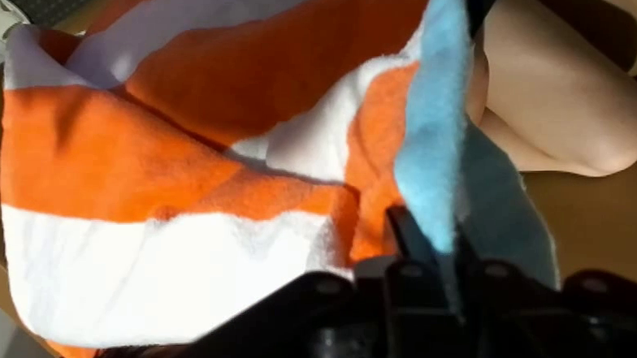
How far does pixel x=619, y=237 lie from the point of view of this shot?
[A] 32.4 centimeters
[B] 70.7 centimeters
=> B
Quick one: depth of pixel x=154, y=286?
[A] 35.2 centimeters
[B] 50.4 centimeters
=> A
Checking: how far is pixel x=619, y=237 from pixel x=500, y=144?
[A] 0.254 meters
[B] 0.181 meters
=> B
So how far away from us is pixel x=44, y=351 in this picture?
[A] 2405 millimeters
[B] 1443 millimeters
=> A
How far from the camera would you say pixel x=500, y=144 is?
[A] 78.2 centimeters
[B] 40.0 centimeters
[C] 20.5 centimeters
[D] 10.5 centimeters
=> A
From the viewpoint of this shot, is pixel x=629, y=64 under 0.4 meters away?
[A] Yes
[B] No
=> B
